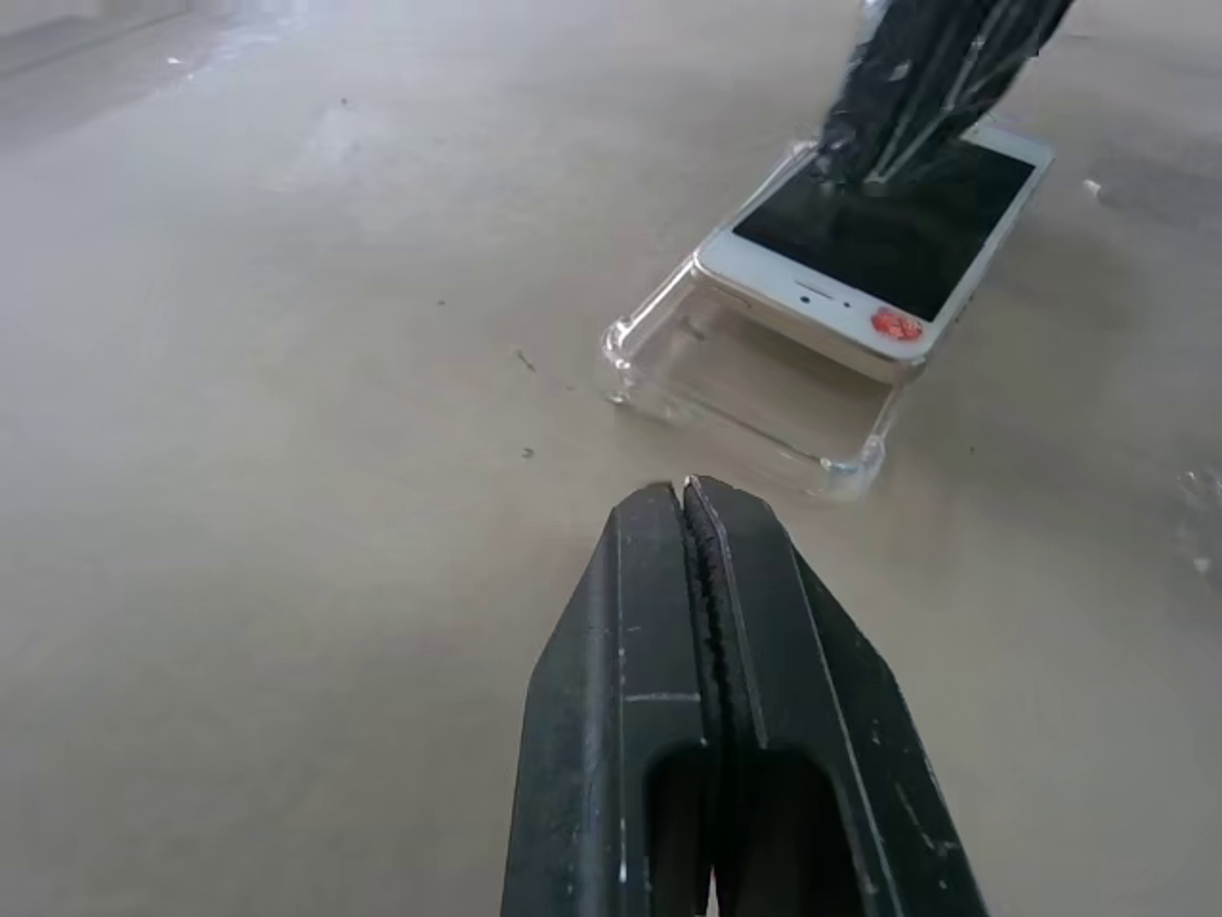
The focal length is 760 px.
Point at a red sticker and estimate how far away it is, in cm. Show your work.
Position in the image: (888, 323)
Endpoints: (872, 315), (920, 336)
Apparent size = sqrt((920 - 872)**2 + (336 - 315)**2) = 52 px
Physical size ~ 1.1 cm
Depth = focal length * physical size / apparent size = 760 * 1.1 / 52 = 16.1 cm
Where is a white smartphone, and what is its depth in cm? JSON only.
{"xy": [863, 281], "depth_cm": 17.0}
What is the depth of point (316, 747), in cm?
10.8
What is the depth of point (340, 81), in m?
0.231
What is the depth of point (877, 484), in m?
0.152
